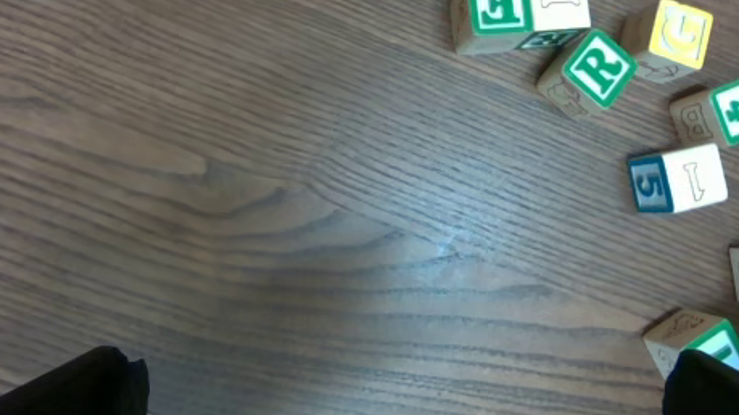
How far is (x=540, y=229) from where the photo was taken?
271 millimetres

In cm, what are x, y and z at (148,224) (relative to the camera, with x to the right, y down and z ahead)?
(-10.5, 0.8, 25.3)

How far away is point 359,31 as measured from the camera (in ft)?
0.869

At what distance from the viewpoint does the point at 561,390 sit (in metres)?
0.271

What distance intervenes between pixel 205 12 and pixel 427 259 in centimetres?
16.6

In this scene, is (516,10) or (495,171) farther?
(495,171)

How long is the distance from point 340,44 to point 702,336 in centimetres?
22.9

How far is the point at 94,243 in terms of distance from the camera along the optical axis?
0.824ft

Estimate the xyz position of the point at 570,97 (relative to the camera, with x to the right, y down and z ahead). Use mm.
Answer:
(100, -55, 255)

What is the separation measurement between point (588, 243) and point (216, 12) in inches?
8.86

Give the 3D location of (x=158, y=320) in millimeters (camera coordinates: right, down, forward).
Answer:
(-100, 54, 253)

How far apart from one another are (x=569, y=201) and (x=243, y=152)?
0.170 metres

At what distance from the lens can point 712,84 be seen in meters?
0.283

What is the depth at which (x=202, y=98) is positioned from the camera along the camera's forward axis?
25.7 centimetres

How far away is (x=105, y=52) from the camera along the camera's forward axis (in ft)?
0.832

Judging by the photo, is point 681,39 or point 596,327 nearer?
point 681,39

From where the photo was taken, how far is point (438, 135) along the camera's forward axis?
267mm

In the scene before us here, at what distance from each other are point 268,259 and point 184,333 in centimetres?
5.2

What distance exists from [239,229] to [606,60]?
195 millimetres

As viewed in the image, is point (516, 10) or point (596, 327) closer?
point (516, 10)

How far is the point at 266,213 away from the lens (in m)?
0.258
